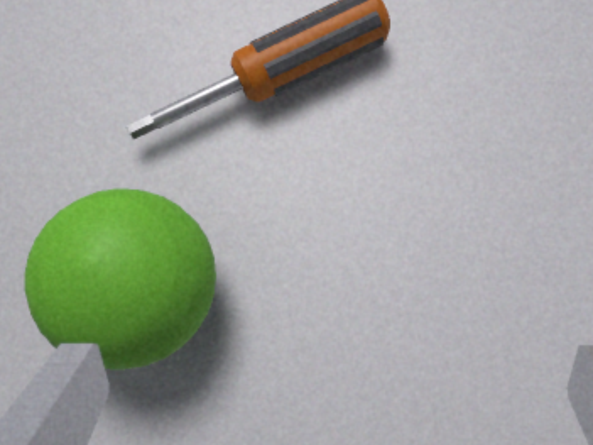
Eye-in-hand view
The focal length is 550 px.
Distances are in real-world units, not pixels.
**Measure the point at (213, 273) to the point at (443, 95), straight line. Answer in a sentence.**
The distance from the point at (213, 273) to the point at (443, 95) is 0.114 m.

**what's the real distance the screwdriver near (289, 56) to the ball near (120, 276)
Answer in a sentence.**
Going straight from the screwdriver near (289, 56) to the ball near (120, 276) covers 0.100 m.

**Please estimate how far the point at (244, 12) lies from the point at (139, 268). Answer in a sentence.**
From the point at (244, 12) to the point at (139, 268) it is 0.128 m.

**Camera-to-ball near (120, 276) range? Answer in a sentence.**
From the lens, the ball near (120, 276) is about 0.150 m away.

**How far does the screwdriver near (289, 56) lie from the point of view of this shot? Answer in a sentence.**
The screwdriver near (289, 56) lies at roughly 0.199 m from the camera.

